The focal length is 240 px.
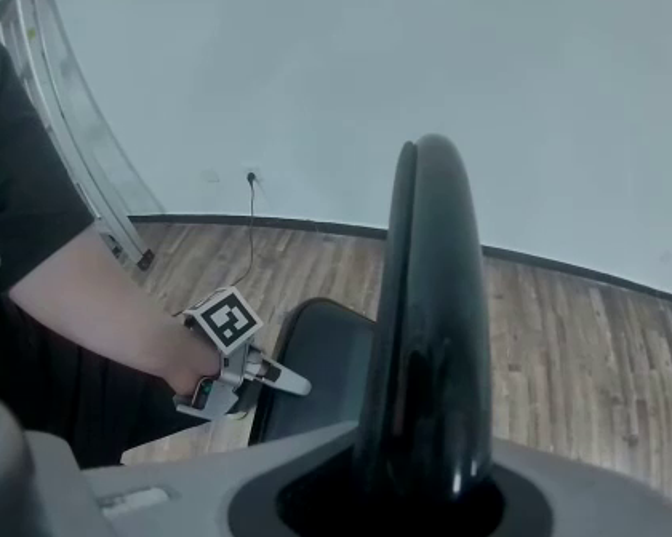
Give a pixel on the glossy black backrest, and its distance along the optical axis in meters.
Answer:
(426, 322), 0.069 meters

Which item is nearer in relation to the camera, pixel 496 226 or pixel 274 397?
pixel 274 397

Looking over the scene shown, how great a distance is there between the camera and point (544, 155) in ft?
2.122

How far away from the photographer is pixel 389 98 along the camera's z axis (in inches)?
28.84

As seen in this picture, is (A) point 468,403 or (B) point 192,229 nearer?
(A) point 468,403

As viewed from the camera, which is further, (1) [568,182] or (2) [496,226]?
(2) [496,226]

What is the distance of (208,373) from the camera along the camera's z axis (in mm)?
281

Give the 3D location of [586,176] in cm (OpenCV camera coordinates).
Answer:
(93.0, -40.6, 61.0)

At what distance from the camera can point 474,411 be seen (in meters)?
0.053

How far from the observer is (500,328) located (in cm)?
90.7

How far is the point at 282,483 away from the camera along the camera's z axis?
0.054 m

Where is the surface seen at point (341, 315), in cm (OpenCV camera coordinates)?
(0.8, 8.2, 41.8)

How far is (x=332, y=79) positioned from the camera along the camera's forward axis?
2.422ft

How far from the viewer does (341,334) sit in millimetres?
399

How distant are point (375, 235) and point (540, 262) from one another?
3.032ft

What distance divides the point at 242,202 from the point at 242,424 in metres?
1.074

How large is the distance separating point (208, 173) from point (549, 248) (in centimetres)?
178.5

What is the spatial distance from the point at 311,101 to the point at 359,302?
83.3 centimetres
